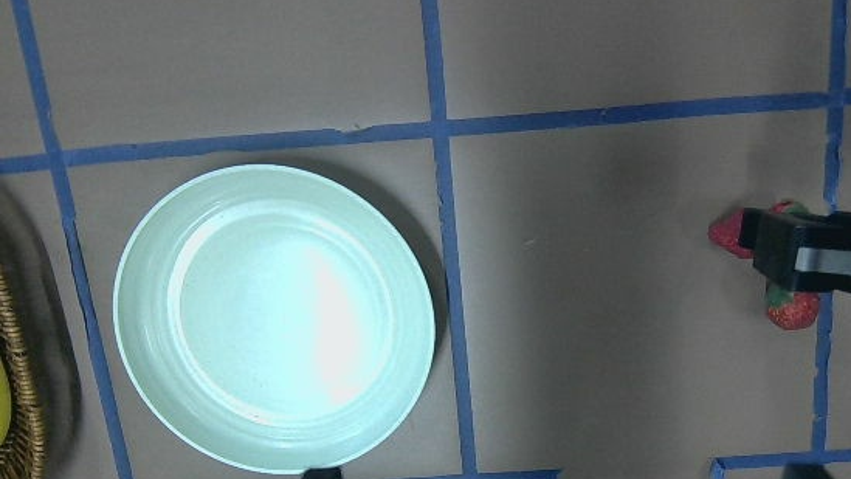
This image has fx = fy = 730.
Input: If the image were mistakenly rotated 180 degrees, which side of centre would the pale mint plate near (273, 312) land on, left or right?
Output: right
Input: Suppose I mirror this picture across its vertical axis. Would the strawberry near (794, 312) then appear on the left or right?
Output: left
